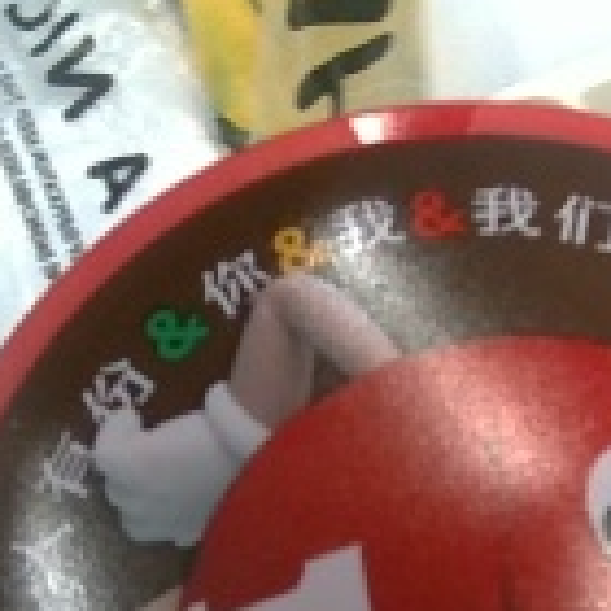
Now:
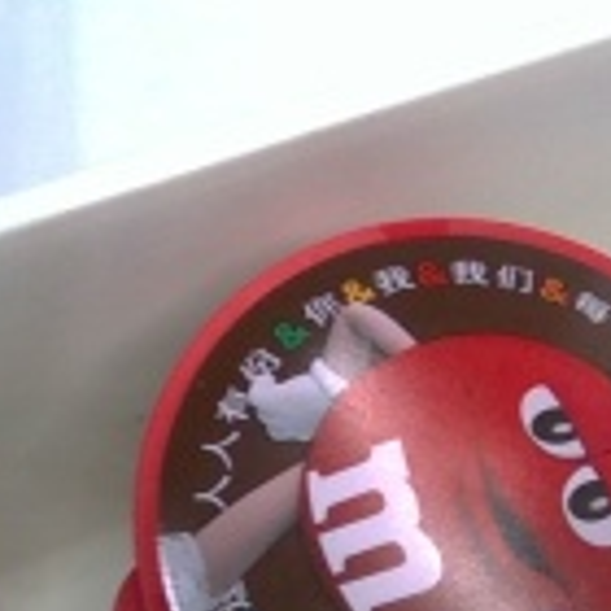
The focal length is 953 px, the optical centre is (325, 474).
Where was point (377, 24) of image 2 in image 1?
out of view
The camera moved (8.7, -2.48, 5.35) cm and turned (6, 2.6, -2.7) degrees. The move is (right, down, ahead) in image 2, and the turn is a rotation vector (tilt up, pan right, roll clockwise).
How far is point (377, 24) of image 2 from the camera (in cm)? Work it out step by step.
Match in image 1: out of view, so can't triangulate
Depth by eye ~ 20.8 cm
